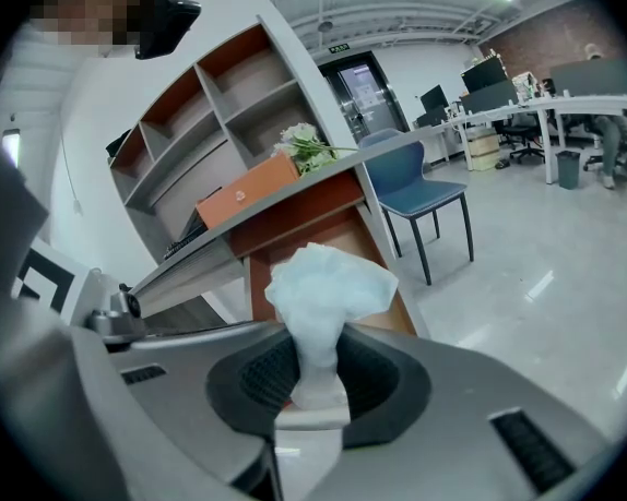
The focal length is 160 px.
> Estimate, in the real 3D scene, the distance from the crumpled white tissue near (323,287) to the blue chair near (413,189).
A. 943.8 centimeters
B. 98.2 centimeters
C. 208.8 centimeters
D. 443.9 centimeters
B
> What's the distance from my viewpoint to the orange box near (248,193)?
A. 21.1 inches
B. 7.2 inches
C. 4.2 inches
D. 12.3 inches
D
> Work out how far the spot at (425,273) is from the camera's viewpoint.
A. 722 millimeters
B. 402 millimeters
A
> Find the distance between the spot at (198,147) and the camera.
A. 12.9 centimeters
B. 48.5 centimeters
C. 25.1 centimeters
B
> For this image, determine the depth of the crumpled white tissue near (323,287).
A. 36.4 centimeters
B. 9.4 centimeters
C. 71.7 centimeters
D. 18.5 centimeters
B
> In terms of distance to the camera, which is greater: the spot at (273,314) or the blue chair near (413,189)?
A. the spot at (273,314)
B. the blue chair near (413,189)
B
